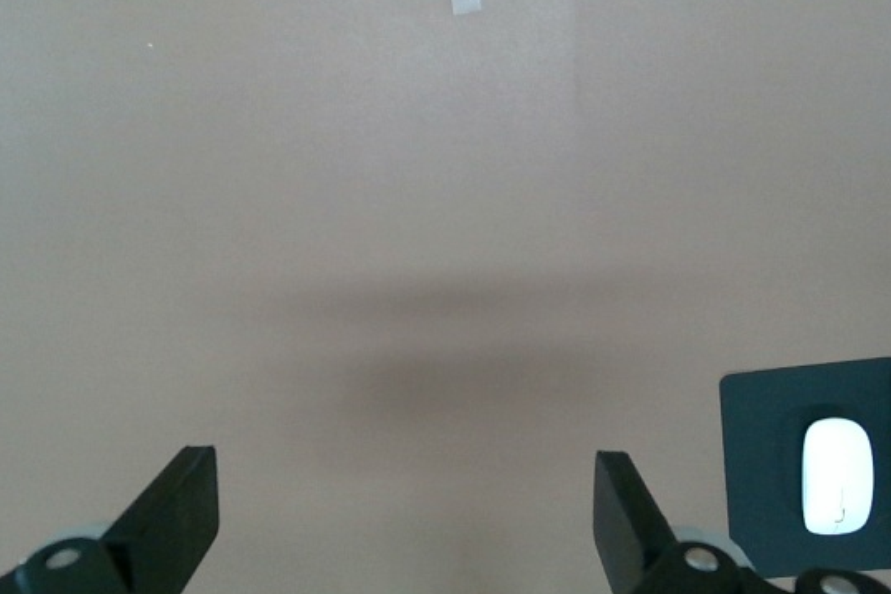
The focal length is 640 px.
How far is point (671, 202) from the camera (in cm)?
55.8
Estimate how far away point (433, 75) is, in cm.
55.2
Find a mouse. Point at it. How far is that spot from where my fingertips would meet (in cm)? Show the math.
Where the fingertips would meet: pixel (408, 464), depth ~ 16.4 cm
Mouse: pixel (837, 450), depth ~ 56.9 cm
Ahead = object depth - fingertip depth = 56.9 - 16.4 = 40.5 cm
Right of the fingertips ~ 35.9 cm
Down from the fingertips ~ 14.2 cm
Total distance = sqrt(ahead**2 + right**2 + down**2) = sqrt(40.5**2 + 35.9**2 + 14.2**2) = 56.0 cm
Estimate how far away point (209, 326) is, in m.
0.591
